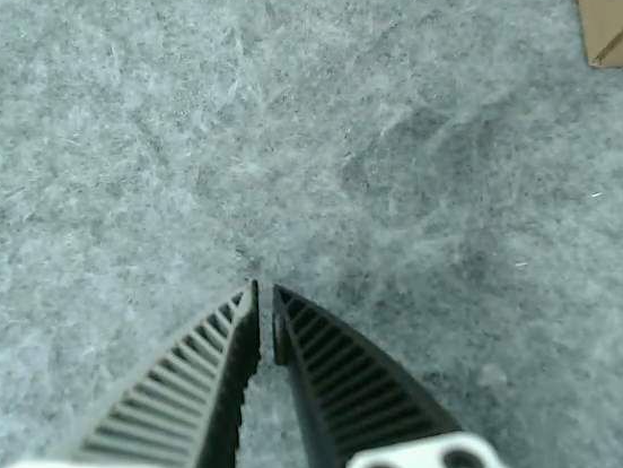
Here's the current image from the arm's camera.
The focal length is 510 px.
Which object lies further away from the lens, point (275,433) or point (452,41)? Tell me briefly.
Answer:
Point (452,41), I'd say.
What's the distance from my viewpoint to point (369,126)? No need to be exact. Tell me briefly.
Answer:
About 16cm.
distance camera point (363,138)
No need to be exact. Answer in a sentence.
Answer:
That's 16cm.
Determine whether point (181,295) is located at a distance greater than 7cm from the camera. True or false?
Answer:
True.
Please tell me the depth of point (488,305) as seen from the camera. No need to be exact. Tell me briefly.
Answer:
14cm or so.
